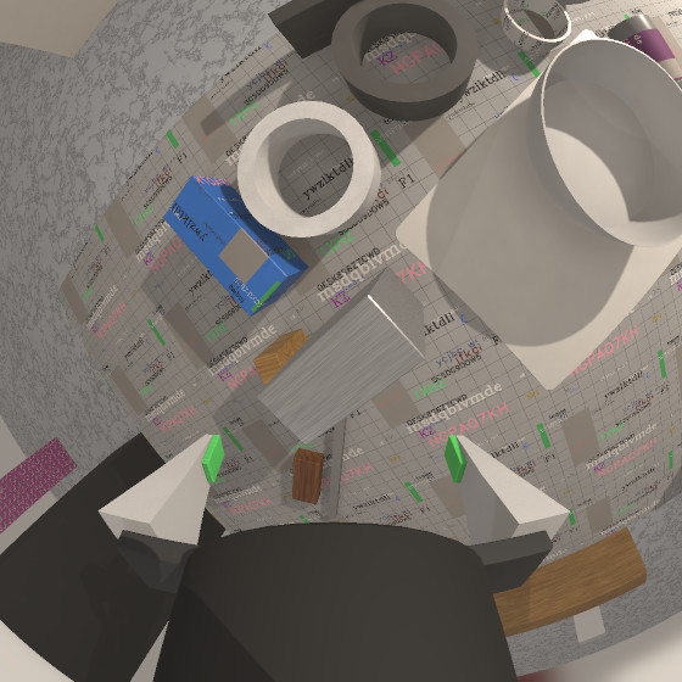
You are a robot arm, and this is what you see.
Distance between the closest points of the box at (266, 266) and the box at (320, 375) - 46 mm
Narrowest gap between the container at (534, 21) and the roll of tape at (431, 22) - 43 mm
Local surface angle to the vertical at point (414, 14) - 0 deg
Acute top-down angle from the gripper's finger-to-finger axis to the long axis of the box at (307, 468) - 85 deg
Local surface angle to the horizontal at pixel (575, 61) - 82 deg
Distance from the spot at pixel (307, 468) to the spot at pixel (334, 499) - 60 mm
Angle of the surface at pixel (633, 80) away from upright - 9 deg
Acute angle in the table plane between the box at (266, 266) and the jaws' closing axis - 45 deg
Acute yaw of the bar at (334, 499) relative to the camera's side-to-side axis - 86 deg
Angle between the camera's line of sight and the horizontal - 67 deg
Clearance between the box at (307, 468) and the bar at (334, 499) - 11 mm
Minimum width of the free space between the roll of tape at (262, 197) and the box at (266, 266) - 11 mm
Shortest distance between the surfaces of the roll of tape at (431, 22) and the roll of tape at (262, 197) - 20 mm
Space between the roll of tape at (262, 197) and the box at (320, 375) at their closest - 45 mm
